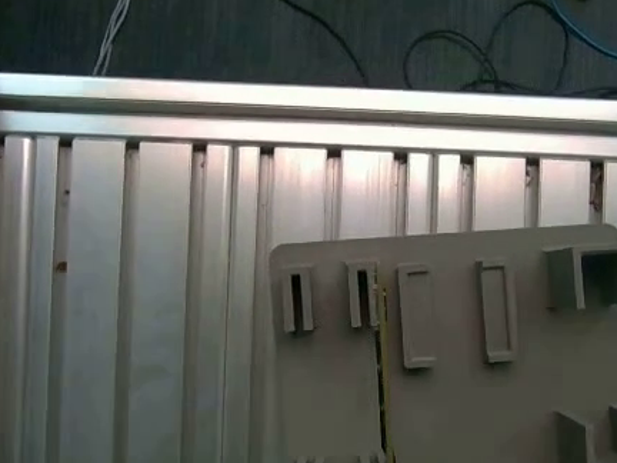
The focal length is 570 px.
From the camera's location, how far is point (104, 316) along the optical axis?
1.111ft

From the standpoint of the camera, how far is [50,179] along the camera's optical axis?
35.0 cm

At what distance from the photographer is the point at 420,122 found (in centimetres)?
34.4

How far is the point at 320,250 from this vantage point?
32.8 centimetres

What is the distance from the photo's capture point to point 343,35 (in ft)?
4.033

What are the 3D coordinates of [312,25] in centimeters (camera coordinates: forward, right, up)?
(123.5, 1.0, 43.3)

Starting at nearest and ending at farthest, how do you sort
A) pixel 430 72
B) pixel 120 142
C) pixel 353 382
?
pixel 353 382, pixel 120 142, pixel 430 72

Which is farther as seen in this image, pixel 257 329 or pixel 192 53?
pixel 192 53

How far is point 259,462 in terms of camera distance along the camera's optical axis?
325 mm

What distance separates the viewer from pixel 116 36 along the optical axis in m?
1.257

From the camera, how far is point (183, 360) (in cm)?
33.3

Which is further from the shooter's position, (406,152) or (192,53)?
(192,53)

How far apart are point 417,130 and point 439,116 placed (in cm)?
1.5

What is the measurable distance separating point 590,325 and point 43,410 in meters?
0.325

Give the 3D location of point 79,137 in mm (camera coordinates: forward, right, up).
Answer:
(352, -135, 55)

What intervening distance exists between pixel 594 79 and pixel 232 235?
112.6 centimetres

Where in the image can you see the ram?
(384,387)

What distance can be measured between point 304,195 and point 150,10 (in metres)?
1.070

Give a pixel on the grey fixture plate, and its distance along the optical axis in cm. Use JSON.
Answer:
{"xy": [472, 403], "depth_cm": 31.5}
